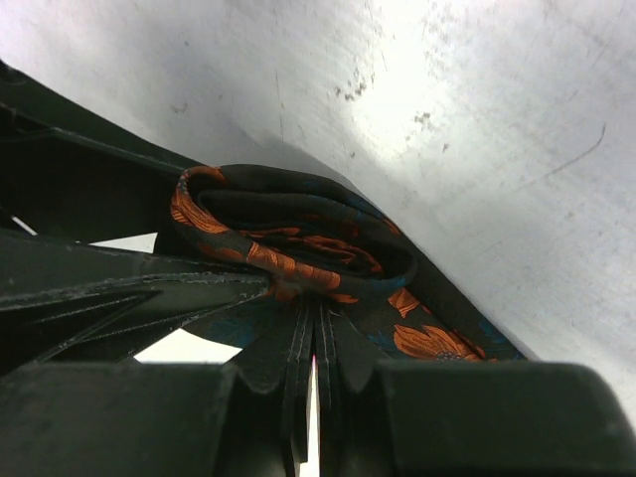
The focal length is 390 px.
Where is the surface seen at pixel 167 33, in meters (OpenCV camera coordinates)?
(-0.059, -0.080, 0.153)

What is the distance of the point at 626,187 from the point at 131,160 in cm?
14.5

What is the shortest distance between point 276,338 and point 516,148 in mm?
92

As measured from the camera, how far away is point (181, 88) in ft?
0.53

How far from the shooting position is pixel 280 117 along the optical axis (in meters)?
0.15

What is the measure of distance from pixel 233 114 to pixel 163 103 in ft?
0.12

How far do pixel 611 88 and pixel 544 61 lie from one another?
0.02 metres

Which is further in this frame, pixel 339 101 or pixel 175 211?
pixel 339 101

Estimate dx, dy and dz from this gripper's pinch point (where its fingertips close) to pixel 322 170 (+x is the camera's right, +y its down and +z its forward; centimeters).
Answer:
(0.5, -4.5, 0.4)

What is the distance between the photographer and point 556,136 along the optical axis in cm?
11.4

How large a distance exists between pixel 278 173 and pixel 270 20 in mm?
53

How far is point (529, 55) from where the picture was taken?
108 millimetres

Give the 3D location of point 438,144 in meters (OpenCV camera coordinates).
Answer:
(0.041, -0.031, 0.130)

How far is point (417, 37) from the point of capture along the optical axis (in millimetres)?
117

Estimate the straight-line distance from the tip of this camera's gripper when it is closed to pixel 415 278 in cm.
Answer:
4.3

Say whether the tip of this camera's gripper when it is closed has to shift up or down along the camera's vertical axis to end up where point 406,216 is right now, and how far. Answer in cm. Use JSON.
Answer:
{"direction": "up", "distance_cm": 2.7}

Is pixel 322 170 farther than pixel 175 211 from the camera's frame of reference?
Yes

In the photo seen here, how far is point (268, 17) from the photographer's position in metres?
0.13

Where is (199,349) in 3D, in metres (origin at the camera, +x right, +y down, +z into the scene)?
(-0.075, 0.073, 0.252)

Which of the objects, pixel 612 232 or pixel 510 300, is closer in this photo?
pixel 612 232

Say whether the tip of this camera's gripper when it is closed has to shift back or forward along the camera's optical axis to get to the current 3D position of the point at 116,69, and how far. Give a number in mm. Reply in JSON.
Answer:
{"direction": "forward", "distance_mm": 23}

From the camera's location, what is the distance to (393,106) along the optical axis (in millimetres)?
130

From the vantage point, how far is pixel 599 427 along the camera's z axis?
0.093ft

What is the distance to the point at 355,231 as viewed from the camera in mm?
144

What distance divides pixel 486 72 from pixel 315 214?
2.71 inches
